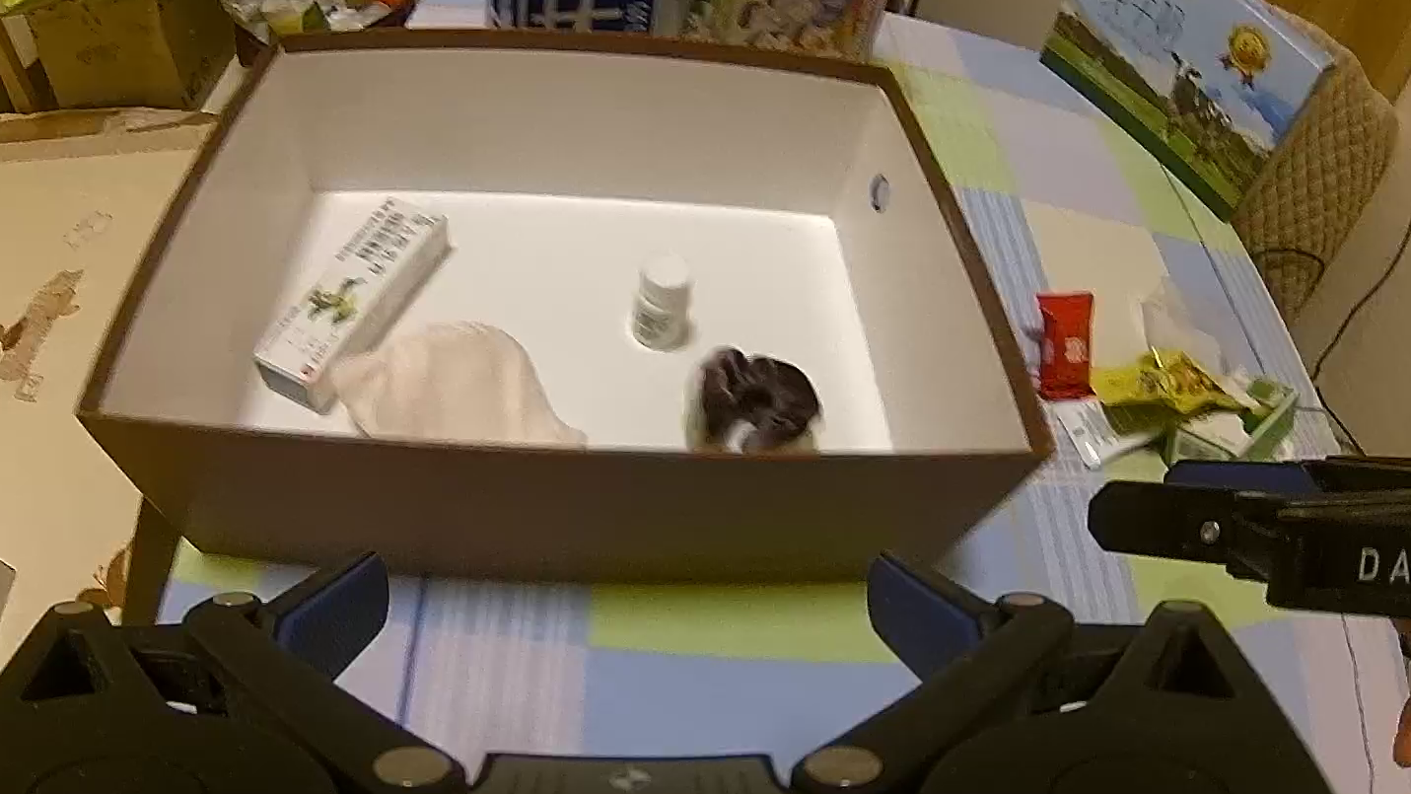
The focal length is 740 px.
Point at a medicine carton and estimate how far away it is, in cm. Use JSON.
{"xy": [356, 299], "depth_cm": 34.6}
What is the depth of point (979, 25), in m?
1.124
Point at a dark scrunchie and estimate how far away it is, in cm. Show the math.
Position in the image: (755, 407)
Edge pixels: (700, 400), (818, 400)
Size in pixels = 818 - 700 = 118 px
Actual size ≈ 5.6 cm
Depth = focal length · actual size / size in pixels = 740 · 5.6 / 118 = 35.1 cm
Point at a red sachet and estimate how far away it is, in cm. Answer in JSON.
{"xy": [1066, 348], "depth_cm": 38.5}
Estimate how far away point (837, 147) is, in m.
0.408
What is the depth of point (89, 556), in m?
0.528
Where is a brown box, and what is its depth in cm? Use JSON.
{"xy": [548, 511], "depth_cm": 24.1}
